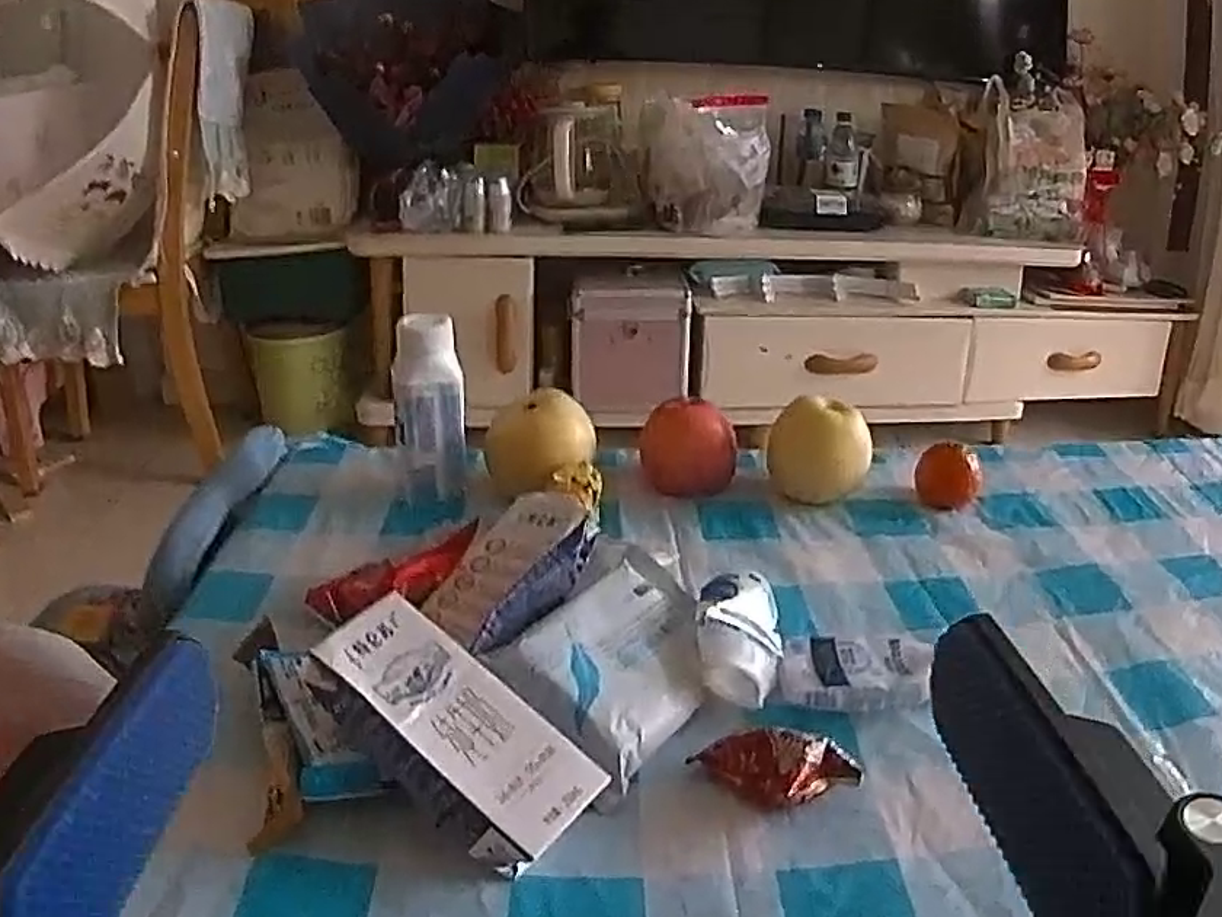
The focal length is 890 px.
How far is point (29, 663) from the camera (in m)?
0.428
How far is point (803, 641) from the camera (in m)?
0.459
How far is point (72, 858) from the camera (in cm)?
6.8
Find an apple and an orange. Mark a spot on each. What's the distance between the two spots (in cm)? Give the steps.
Apple: pixel (815, 453), depth ~ 62.3 cm
Orange: pixel (944, 473), depth ~ 62.3 cm
Gap in the image plane ~ 10.5 cm
Depth gap = 62.3 - 62.3 = 0.0 cm
Distance = sqrt(gap in the image plane**2 + depth gap**2) = sqrt(10.5**2 + 0.0**2) = 10.5 cm
